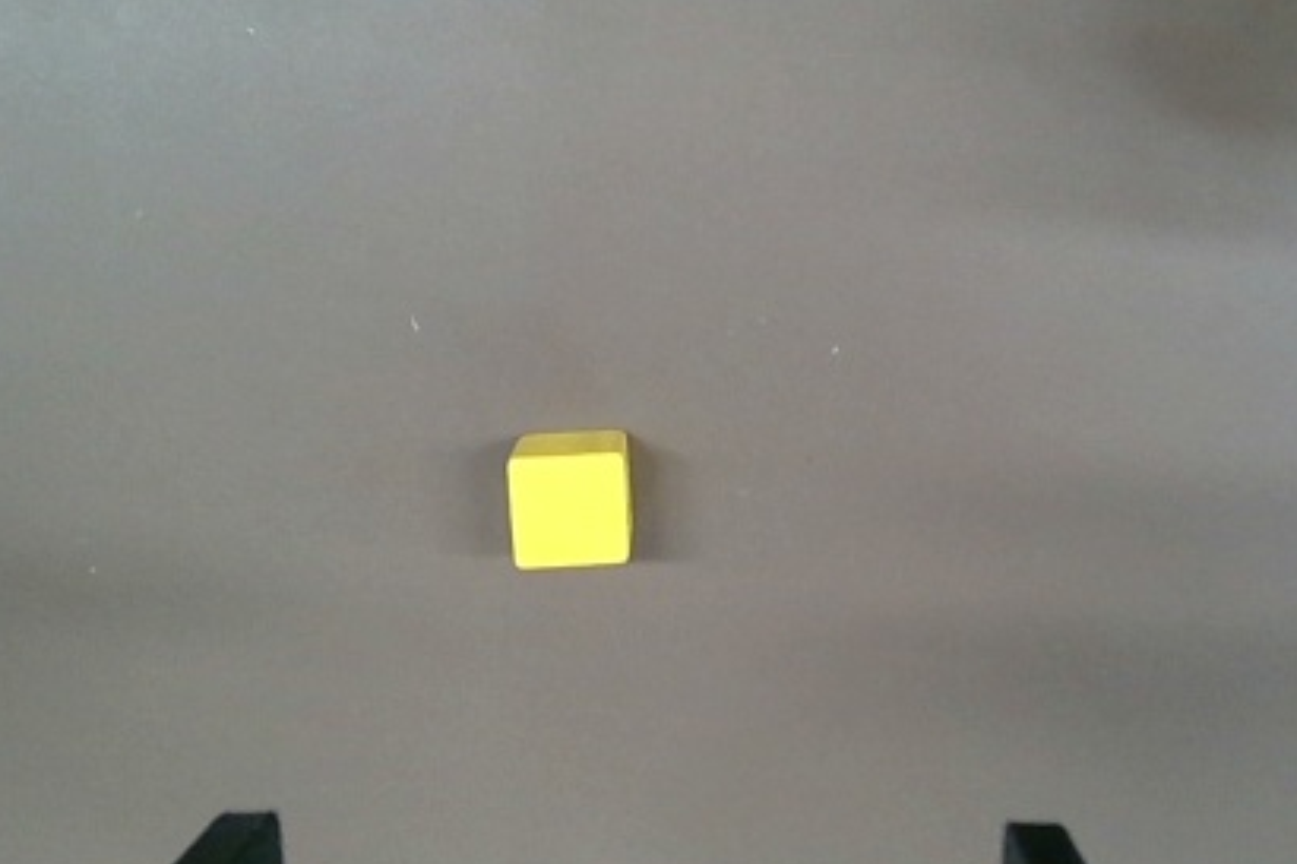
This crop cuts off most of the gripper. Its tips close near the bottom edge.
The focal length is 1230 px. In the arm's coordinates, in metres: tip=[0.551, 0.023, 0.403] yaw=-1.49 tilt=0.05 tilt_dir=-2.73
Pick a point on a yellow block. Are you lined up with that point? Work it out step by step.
Yellow block: at (570, 479)
Where the gripper would land: (689, 394)
Error right in the image ≈ -0.049 m
Error up in the image ≈ -0.028 m
Image right, in the arm's axes = (cos(yaw), sin(yaw)) = (cos(-1.49), sin(-1.49)) = (0.081, -0.997)
Image up, in the arm's axes = (-sin(yaw), cos(yaw)) = (0.997, 0.081)
Move = error right · image right + error up · image up = -0.049 · (0.081, -0.997) + (-0.028) · (0.997, 0.081) = (-0.032, 0.047) m
Goal = tip + move = (0.551, 0.023) + (-0.032, 0.047) = (0.519, 0.070) m
Distance to move = √((-0.032)² + 0.047²) = 0.057 m
Lined up (within 0.02 m)? 0.057 ≥ 0.02, so no
